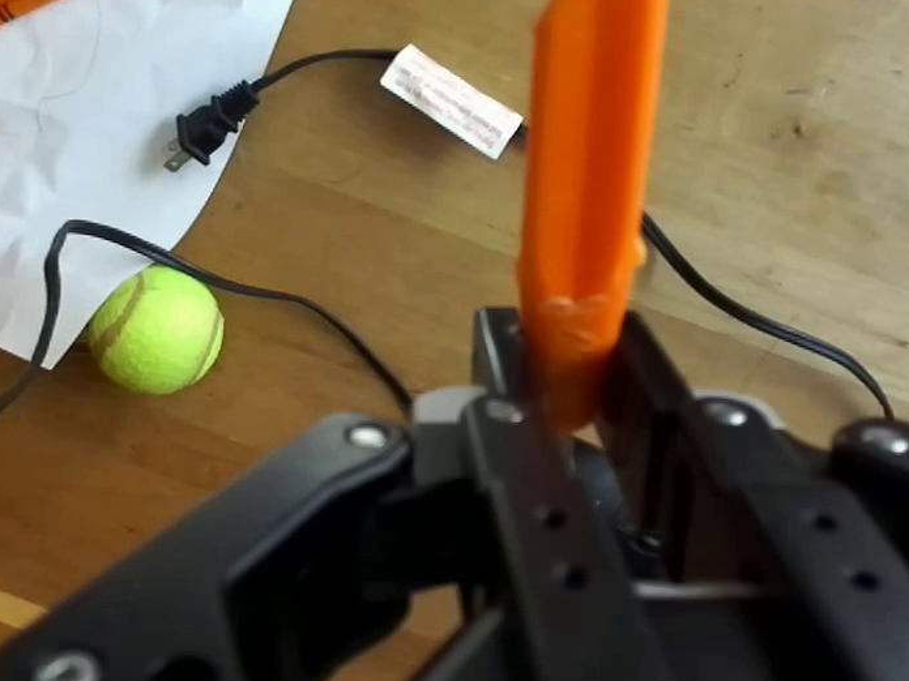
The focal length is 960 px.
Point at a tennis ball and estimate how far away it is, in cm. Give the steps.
Pixel: (154, 330)
Endpoints: (112, 379), (205, 287)
Size in the image = √((205 − 112)² + (379 − 287)²) = 131 px
Physical size ≈ 6.1 cm
Distance from the camera = focal length × physical size ÷ size in the image = 960 × 6.1 ÷ 131 = 44.7 cm
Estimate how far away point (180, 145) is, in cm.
46.6
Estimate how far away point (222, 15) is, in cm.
46.9
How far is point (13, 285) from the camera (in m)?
0.474
